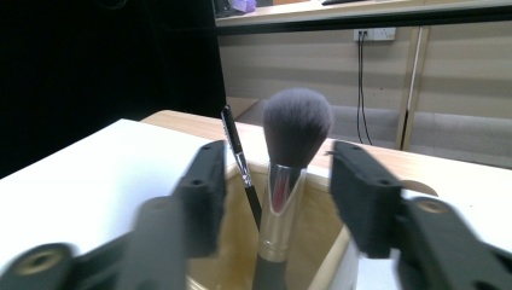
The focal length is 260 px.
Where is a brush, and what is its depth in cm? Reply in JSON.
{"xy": [297, 112], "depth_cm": 11.8}
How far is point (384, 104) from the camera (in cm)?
128.9
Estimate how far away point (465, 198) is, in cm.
27.1
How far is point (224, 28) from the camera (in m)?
1.137
